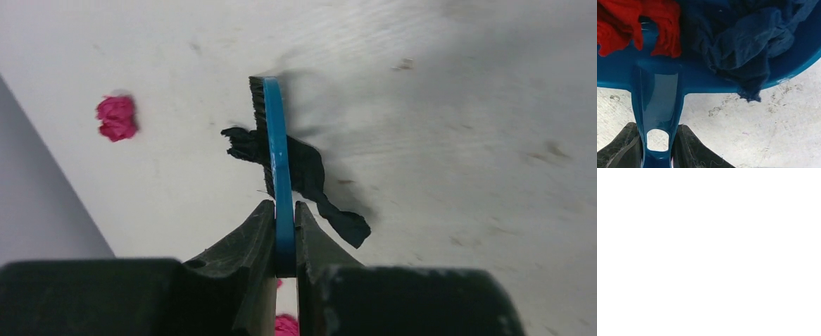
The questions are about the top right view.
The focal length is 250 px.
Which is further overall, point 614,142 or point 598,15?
point 614,142

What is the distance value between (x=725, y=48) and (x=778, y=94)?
0.084 metres

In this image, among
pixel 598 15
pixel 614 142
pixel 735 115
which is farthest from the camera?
pixel 735 115

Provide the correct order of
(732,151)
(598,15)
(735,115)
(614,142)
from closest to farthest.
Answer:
(598,15) < (614,142) < (735,115) < (732,151)

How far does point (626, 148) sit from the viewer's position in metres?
0.095

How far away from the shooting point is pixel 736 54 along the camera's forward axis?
0.278 feet

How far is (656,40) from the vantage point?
0.096 metres

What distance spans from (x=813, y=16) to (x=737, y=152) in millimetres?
140

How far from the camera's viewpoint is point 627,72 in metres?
0.089

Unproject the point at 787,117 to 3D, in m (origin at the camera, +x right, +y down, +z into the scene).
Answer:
(0.051, 0.023, 0.179)

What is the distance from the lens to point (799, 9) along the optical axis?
0.086 meters

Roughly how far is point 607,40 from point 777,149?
0.164 meters

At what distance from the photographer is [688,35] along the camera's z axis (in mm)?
99

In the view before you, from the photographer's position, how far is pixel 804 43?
8.8cm

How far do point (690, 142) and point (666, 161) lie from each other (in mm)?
26

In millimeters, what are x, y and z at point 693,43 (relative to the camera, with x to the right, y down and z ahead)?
(-6, -16, 99)

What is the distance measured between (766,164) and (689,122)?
9.1 cm

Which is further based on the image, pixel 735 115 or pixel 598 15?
pixel 735 115

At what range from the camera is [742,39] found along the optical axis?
0.083 metres

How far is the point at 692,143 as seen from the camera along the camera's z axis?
0.350 feet

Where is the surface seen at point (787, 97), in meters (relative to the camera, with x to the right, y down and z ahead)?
(0.047, 0.009, 0.164)

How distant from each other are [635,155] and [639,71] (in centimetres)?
4.1

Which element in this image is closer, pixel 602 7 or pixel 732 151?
pixel 602 7
